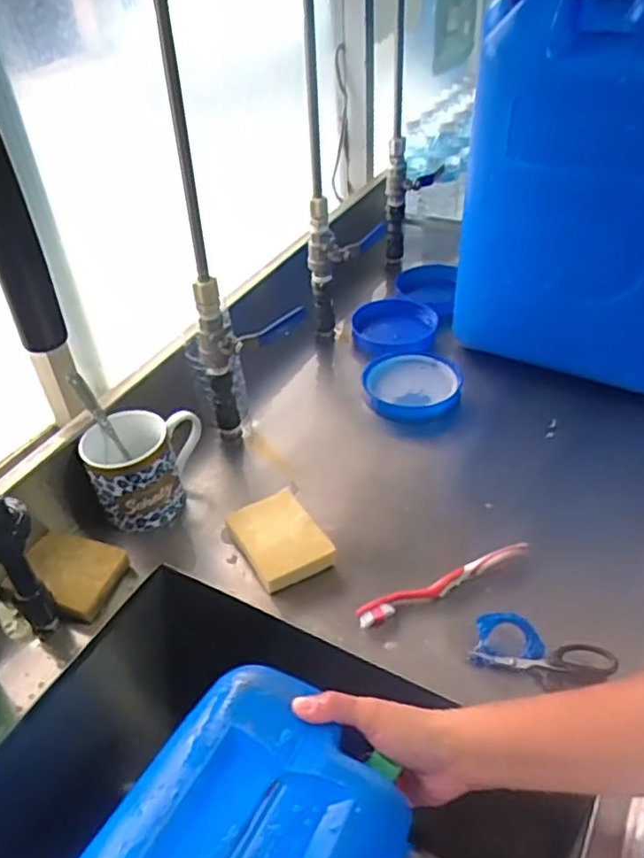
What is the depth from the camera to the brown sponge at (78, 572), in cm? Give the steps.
Edge pixels: (34, 542), (113, 594)
Actual size across the view ~ 9.3 cm
Apparent size = sqrt((113 - 34)**2 + (594 - 542)**2) = 95 px
Focal length ~ 660 px
Depth = focal length * actual size / apparent size = 660 * 9.3 / 95 = 64.6 cm
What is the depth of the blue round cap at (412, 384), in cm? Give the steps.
Edge pixels: (362, 388), (462, 388)
Actual size across the view ~ 12.7 cm
Apparent size = 462 - 362 = 100 px
Depth = focal length * actual size / apparent size = 660 * 12.7 / 100 = 83.8 cm
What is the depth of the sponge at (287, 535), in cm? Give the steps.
Edge pixels: (255, 502), (306, 579)
Actual size across the view ~ 9.4 cm
Apparent size = sqrt((306 - 255)**2 + (579 - 502)**2) = 92 px
Depth = focal length * actual size / apparent size = 660 * 9.4 / 92 = 67.4 cm
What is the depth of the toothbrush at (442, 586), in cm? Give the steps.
Edge pixels: (358, 619), (529, 548)
Actual size across the view ~ 17.4 cm
Apparent size = sqrt((529 - 358)**2 + (619 - 548)**2) = 185 px
Depth = focal length * actual size / apparent size = 660 * 17.4 / 185 = 62.1 cm
